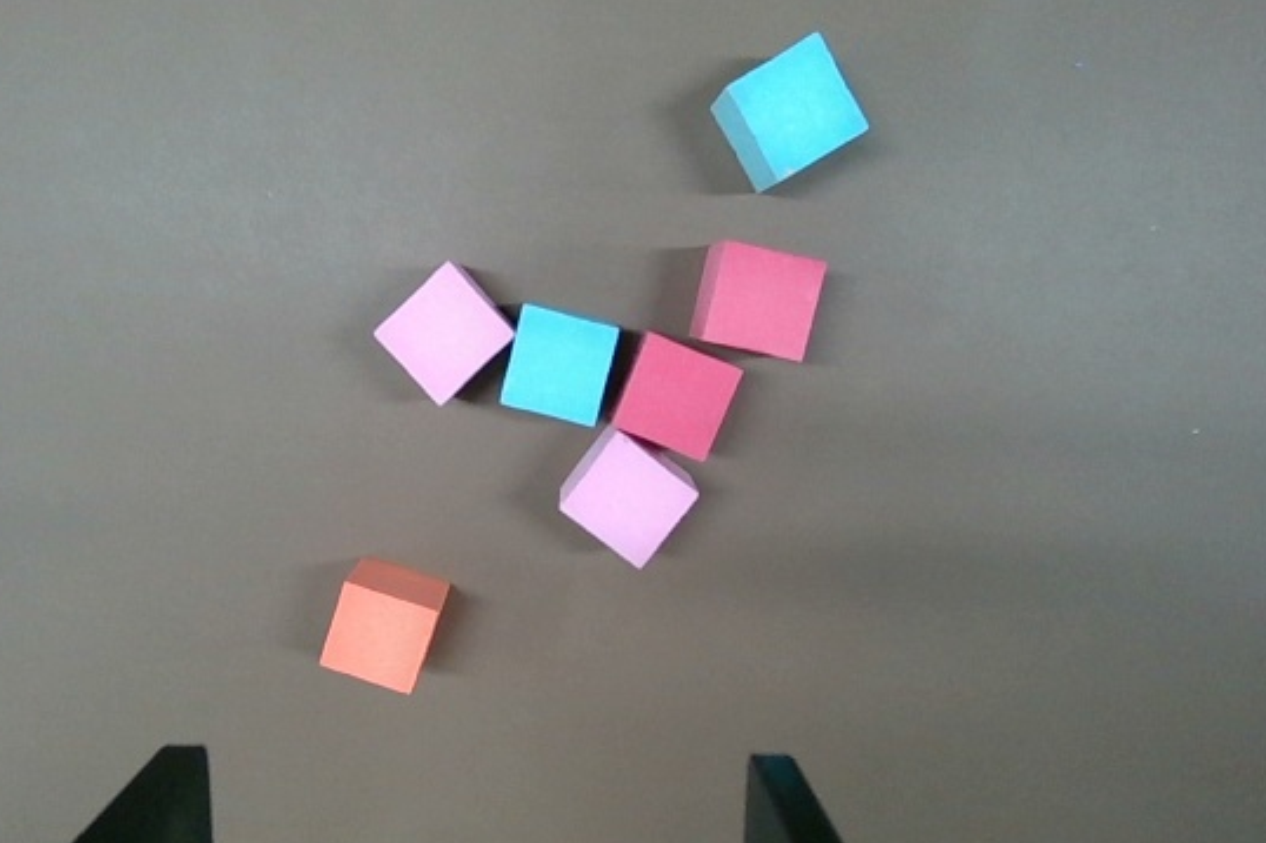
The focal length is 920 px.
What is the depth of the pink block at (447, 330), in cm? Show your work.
Physical size: about 6.4 cm
Endpoints: (407, 369), (485, 295)
Size in the image = sqrt((485 - 407)^2 + (369 - 295)^2) = 108 px
Depth = focal length * physical size / size in the image = 920 * 6.4 / 108 = 54.5 cm
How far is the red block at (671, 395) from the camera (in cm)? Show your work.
Physical size: about 6.2 cm
Endpoints: (628, 378), (724, 416)
Size in the image = sqrt((724 - 628)^2 + (416 - 378)^2) = 103 px
Depth = focal length * physical size / size in the image = 920 * 6.2 / 103 = 55.4 cm
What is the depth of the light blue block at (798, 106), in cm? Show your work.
Physical size: about 7.1 cm
Endpoints: (732, 145), (844, 80)
Size in the image = sqrt((844 - 732)^2 + (145 - 80)^2) = 129 px
Depth = focal length * physical size / size in the image = 920 * 7.1 / 129 = 50.6 cm
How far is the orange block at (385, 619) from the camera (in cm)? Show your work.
Physical size: about 7.7 cm
Endpoints: (366, 678), (403, 566)
Size in the image = sqrt((403 - 366)^2 + (678 - 566)^2) = 118 px
Depth = focal length * physical size / size in the image = 920 * 7.7 / 118 = 60.0 cm
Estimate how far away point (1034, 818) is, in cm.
64.5
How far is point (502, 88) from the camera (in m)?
0.57
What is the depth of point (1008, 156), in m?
0.57
